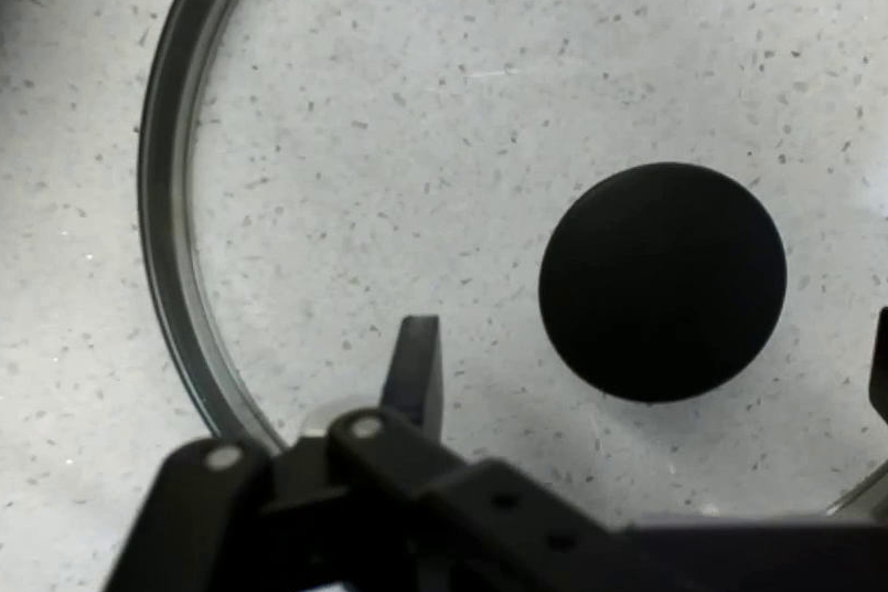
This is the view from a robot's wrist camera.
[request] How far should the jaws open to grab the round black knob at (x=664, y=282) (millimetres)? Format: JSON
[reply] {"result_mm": 58}
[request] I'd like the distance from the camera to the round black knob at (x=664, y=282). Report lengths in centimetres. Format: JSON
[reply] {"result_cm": 18.5}
